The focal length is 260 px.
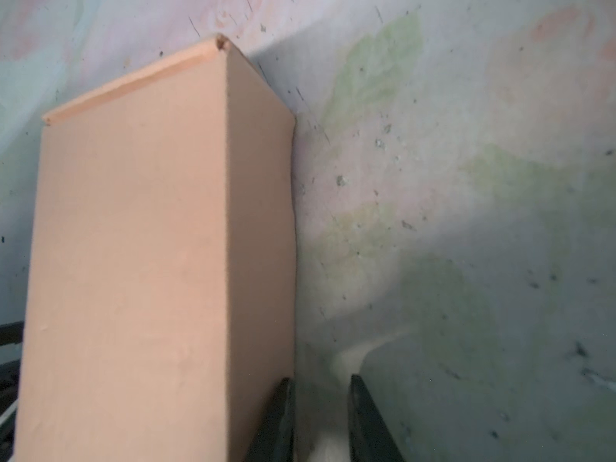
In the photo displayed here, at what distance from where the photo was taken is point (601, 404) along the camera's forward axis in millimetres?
68

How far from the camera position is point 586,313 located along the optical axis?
72 mm

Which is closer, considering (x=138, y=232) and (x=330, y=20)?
(x=138, y=232)

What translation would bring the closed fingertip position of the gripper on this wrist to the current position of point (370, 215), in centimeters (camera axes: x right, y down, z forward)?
(2.2, -6.0, 1.0)

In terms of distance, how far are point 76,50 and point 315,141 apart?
22.5 cm

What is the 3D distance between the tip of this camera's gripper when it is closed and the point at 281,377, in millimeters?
13

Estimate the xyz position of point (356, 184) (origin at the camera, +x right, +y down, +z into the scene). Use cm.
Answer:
(2.0, -1.7, 10.5)

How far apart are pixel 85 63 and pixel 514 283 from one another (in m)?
0.29

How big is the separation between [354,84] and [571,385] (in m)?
0.12

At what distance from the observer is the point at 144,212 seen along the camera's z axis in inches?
3.71

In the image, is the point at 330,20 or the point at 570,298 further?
the point at 330,20

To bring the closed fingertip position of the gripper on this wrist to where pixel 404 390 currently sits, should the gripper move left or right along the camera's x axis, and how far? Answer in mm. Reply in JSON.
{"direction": "right", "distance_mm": 31}

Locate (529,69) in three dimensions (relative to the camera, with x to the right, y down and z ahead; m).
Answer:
(0.074, -0.051, 0.086)

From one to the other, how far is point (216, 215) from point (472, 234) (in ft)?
0.28

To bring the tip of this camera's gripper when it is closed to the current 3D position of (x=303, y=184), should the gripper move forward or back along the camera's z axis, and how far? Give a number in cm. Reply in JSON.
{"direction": "forward", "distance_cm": 2.3}

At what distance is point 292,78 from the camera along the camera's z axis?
0.12m

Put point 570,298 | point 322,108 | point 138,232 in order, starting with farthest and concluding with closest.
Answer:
point 322,108 → point 138,232 → point 570,298

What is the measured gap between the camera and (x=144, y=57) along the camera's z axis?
0.17 m

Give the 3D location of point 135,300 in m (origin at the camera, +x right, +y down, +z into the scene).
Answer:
(-0.059, 0.022, 0.090)

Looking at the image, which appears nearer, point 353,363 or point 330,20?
point 353,363

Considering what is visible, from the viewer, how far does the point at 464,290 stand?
0.09m

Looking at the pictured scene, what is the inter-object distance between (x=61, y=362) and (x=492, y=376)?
156 mm

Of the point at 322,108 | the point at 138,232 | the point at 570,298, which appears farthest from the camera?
the point at 322,108

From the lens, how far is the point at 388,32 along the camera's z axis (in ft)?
0.36

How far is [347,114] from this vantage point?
4.38 inches

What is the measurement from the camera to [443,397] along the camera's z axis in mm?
83

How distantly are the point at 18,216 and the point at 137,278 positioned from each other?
220 mm
